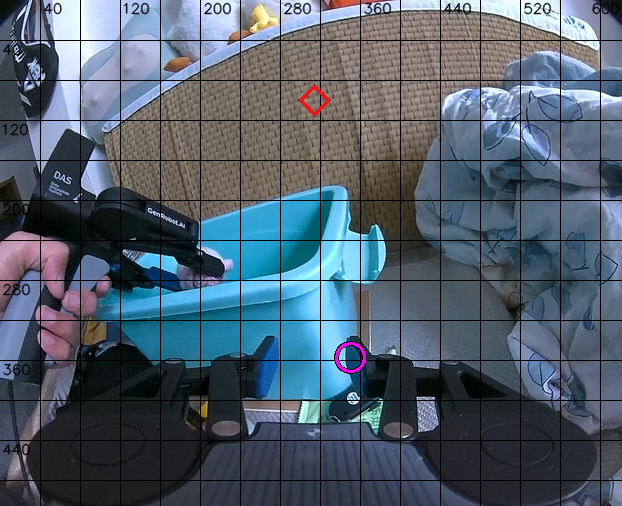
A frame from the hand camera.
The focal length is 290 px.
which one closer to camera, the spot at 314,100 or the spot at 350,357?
the spot at 350,357
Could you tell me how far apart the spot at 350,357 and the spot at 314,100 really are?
44.0 centimetres
